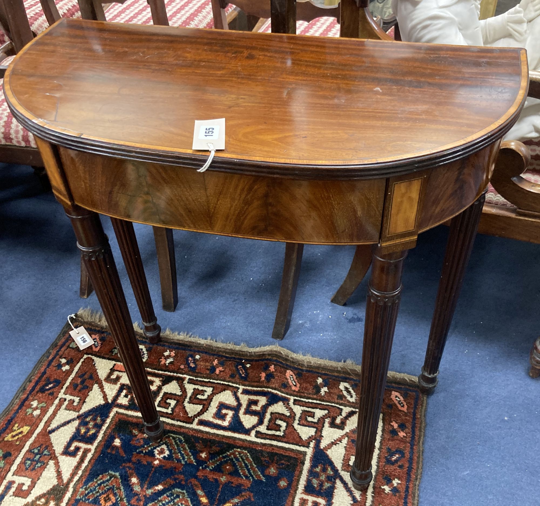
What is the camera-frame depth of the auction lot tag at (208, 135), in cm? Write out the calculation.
Edges: (193, 134), (224, 134)
Physical size across the view ≈ 4.4 cm
Size in pixels = 224 - 193 = 31 px
Focal length ≈ 510 px
Distance from the camera = focal length × physical size / size in pixels = 510 × 4.4 / 31 = 72.4 cm
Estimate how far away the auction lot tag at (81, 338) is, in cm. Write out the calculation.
Edges: (74, 328), (87, 347)
Physical size across the view ≈ 6.7 cm
Size in pixels = √((87 - 74)² + (347 - 328)²) = 23 px
Distance from the camera = focal length × physical size / size in pixels = 510 × 6.7 / 23 = 148.6 cm
